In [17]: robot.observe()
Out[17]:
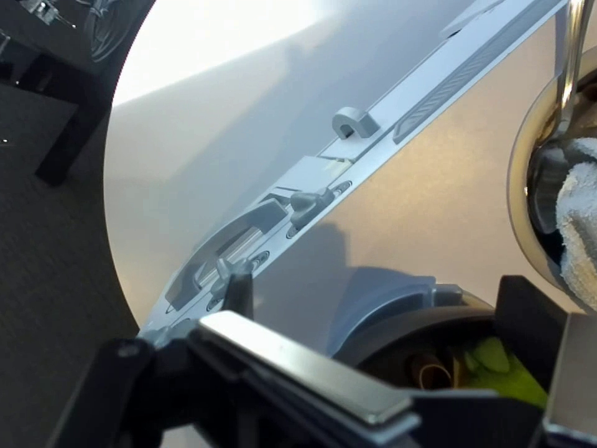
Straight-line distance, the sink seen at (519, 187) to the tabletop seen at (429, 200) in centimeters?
5.6
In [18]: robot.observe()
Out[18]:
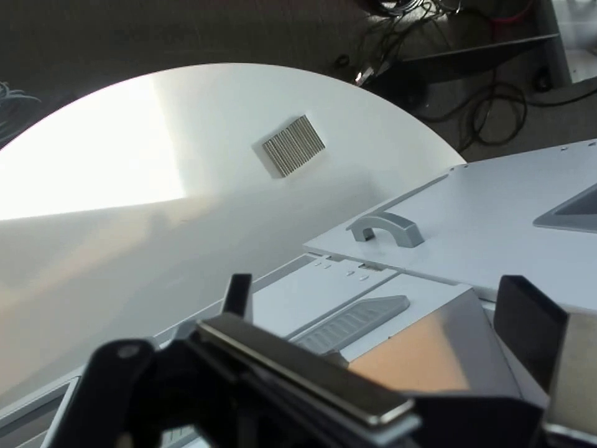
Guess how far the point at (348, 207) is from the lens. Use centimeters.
70.6
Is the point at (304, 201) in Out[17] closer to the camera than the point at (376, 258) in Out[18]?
yes
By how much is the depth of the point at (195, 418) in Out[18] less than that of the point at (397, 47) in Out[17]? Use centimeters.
58.2
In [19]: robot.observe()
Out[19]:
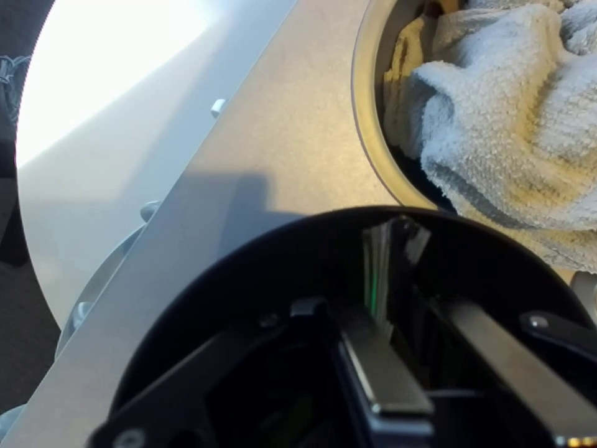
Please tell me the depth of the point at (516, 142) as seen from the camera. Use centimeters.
19.1
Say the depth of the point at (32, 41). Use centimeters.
124.8
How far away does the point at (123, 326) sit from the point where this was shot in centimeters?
21.9
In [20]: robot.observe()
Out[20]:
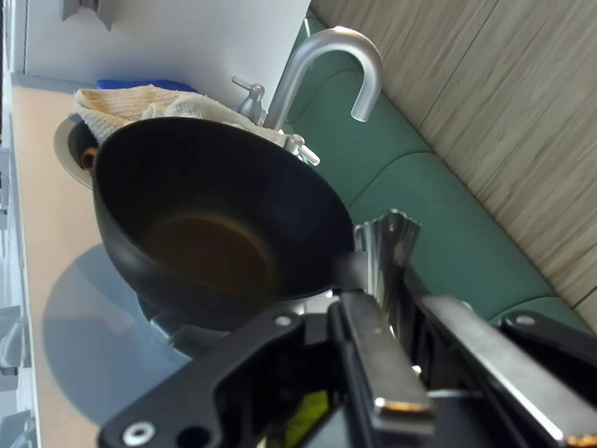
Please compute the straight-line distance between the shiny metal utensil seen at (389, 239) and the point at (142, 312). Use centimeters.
20.9
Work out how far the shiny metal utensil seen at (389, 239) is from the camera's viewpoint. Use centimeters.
14.7
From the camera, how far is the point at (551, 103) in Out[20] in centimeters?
147.1
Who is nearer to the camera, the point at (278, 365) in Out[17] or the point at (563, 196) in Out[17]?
point at (278, 365) in Out[17]
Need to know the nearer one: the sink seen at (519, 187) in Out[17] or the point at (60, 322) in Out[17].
sink seen at (519, 187) in Out[17]
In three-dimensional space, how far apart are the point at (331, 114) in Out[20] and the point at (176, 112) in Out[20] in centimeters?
184.8
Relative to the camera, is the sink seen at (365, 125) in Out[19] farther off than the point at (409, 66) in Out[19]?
no
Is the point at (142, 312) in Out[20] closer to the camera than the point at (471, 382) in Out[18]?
no
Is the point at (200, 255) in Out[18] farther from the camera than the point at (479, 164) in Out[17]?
yes
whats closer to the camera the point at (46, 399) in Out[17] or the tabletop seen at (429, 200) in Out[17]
tabletop seen at (429, 200) in Out[17]
